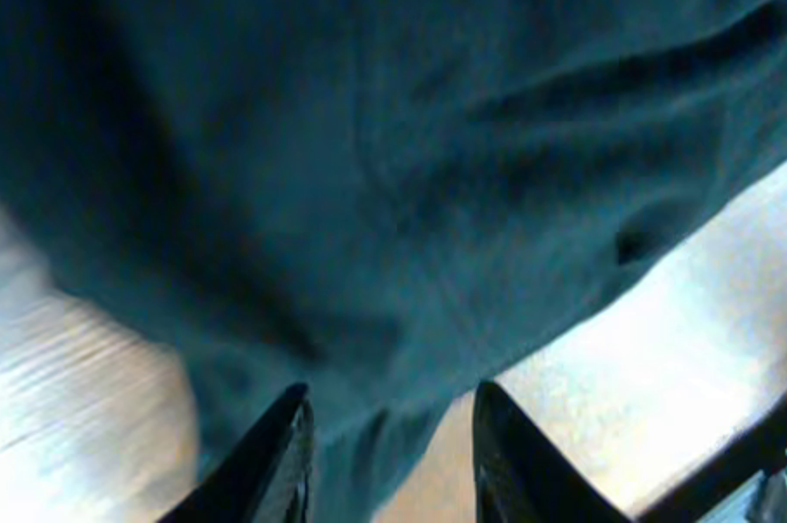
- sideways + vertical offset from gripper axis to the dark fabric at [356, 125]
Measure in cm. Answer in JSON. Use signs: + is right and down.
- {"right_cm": -0.8, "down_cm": -3.7}
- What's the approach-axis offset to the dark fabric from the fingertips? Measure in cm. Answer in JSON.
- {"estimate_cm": 4.1}
